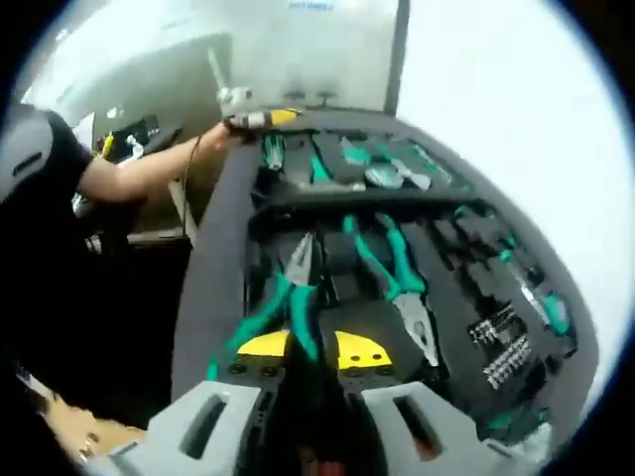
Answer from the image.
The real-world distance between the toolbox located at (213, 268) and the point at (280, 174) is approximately 0.15 m.
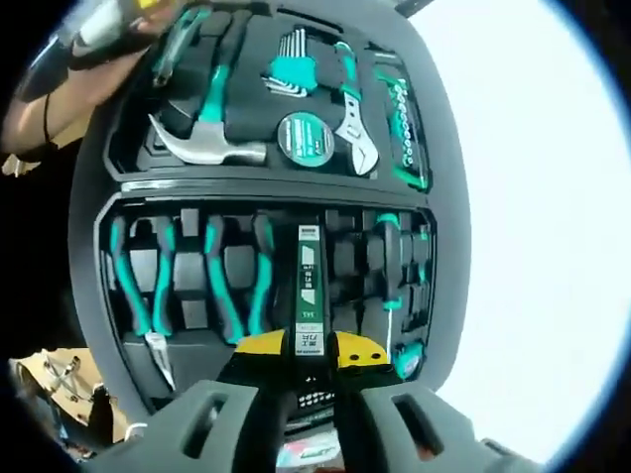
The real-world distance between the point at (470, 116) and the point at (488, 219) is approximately 0.27 m.
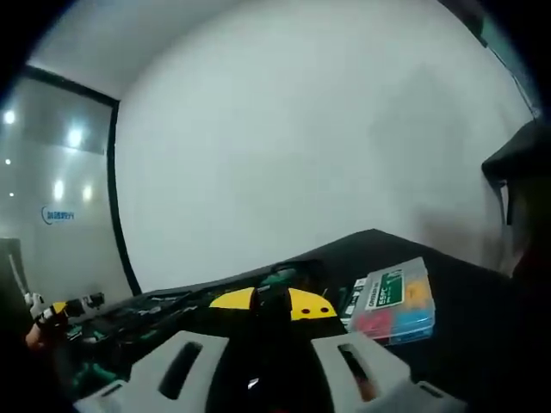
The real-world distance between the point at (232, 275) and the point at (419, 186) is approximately 0.77 m.
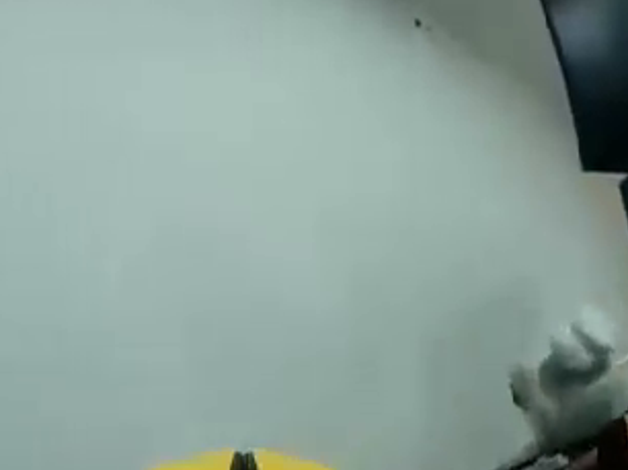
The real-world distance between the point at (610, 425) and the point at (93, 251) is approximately 0.67 m.
